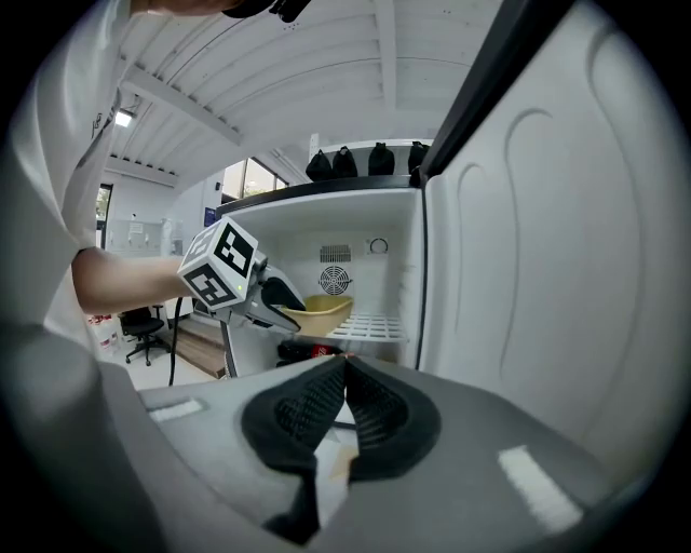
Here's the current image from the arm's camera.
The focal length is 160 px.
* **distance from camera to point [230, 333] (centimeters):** 30
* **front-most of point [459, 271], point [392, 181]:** point [459, 271]
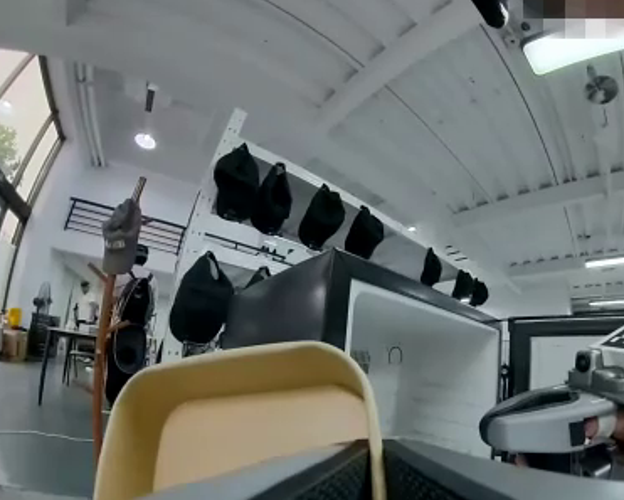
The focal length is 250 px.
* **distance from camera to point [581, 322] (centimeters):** 26
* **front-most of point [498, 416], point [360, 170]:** point [498, 416]
